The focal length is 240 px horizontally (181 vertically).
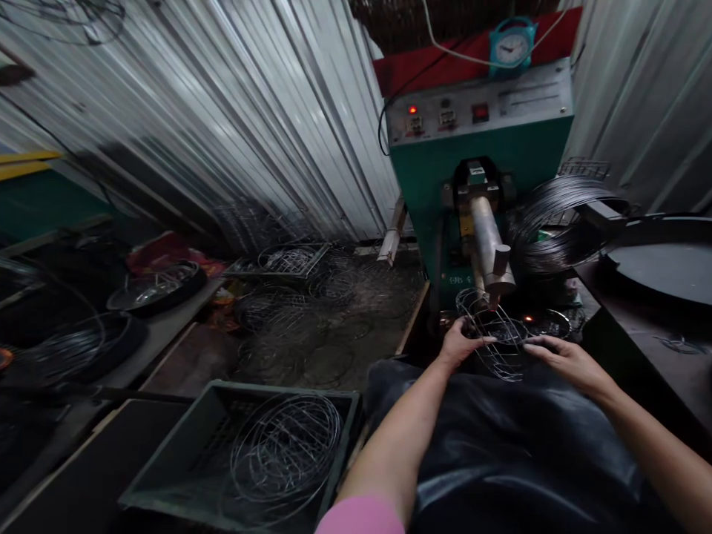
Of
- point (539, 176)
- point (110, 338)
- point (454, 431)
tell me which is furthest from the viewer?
point (110, 338)

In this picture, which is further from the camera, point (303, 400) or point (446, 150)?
point (303, 400)

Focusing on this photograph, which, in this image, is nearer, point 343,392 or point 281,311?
point 343,392

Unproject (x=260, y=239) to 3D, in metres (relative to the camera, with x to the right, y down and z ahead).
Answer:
(-0.534, -0.212, 1.545)

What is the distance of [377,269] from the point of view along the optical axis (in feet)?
4.637

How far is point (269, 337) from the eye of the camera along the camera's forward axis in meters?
1.358

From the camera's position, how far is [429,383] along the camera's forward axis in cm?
36.8

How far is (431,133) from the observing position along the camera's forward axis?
0.461 meters

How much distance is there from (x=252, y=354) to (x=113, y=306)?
736 mm

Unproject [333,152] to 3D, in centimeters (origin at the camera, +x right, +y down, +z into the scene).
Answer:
(-8.8, -70.7, 116.9)

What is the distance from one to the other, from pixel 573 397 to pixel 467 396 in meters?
0.191

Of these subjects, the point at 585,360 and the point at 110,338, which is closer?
the point at 585,360

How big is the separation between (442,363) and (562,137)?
618 millimetres

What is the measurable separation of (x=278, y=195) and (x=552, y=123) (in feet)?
4.501

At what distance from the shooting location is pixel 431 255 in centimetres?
70.1

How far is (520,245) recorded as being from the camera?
0.445 metres

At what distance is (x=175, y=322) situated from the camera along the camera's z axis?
4.404ft

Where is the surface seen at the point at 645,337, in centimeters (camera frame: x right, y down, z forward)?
(65.1, 21.2, 39.7)

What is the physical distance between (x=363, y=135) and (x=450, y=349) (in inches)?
46.06

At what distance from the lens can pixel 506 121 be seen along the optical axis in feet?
1.325

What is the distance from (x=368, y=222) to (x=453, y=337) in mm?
1193

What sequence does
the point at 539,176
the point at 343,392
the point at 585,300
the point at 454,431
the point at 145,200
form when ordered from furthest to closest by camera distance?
the point at 145,200 > the point at 585,300 > the point at 343,392 > the point at 539,176 > the point at 454,431

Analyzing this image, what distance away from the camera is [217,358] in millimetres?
1385
